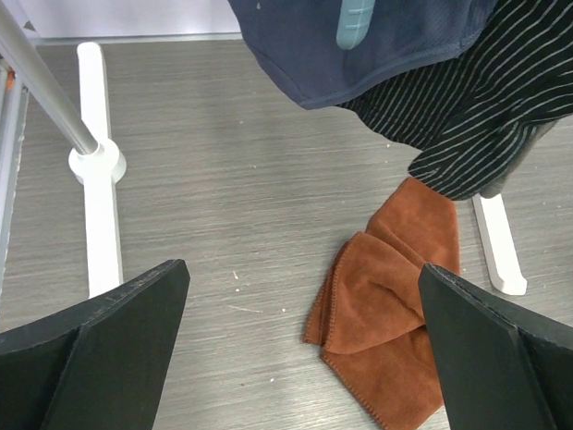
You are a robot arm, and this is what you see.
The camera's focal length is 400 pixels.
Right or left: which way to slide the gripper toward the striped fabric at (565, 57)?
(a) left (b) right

(b) right

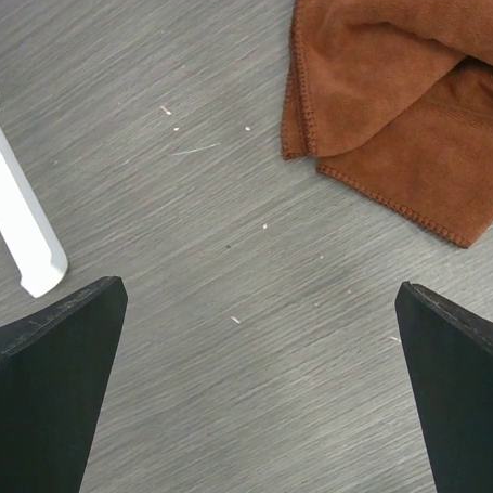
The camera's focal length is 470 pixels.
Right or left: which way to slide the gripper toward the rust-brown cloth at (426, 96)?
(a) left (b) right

(b) right

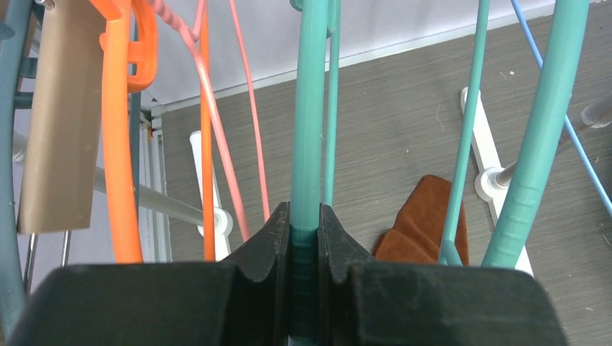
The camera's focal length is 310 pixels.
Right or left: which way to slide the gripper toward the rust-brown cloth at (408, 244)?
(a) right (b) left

(a) right

